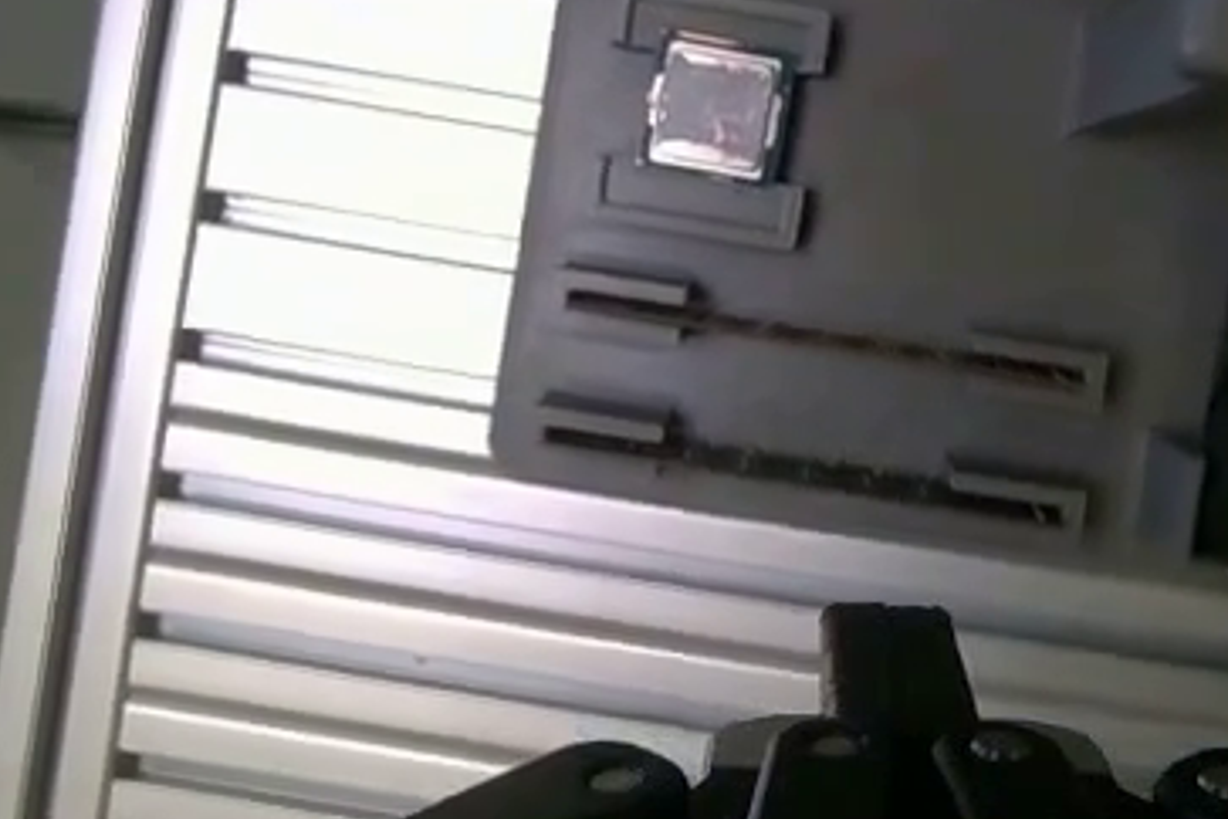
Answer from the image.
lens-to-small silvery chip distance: 13.8 in
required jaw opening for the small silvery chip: 1.4 in
